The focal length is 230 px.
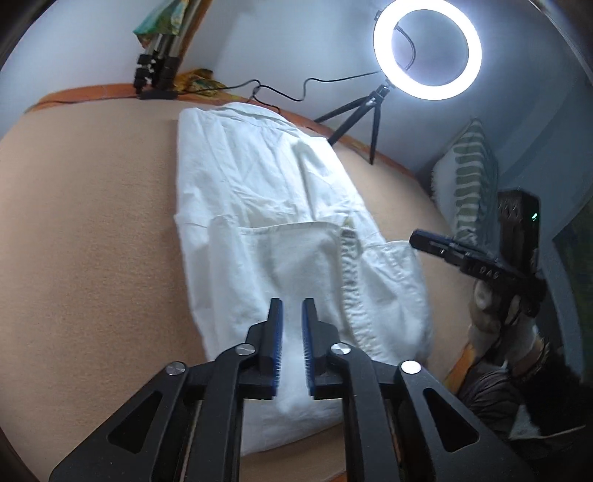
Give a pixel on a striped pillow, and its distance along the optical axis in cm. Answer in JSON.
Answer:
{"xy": [474, 178], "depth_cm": 63.5}

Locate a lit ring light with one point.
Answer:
[426,50]

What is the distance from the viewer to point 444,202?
723 millimetres

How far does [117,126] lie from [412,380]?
362mm

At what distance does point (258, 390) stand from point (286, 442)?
0.097 meters

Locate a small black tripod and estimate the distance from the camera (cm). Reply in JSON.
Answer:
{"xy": [356, 116], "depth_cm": 40.1}

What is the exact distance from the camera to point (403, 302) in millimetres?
223

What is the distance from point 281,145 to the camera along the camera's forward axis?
321 mm

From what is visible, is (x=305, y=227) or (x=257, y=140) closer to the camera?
(x=305, y=227)

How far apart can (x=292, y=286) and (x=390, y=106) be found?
614 mm

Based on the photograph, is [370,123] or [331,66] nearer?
[331,66]

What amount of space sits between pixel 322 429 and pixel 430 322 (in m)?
0.167

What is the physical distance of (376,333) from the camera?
19.1 cm

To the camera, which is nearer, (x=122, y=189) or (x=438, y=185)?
(x=122, y=189)

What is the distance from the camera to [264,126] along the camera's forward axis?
338 millimetres

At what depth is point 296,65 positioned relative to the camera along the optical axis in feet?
1.230

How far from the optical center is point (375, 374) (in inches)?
2.57

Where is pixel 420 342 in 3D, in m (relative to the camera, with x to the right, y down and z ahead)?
(0.133, 0.099, 0.197)

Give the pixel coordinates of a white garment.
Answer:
(259, 192)

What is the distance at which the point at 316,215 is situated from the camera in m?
0.262

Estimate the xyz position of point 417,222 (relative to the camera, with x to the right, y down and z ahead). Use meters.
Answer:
(0.287, -0.057, 0.473)
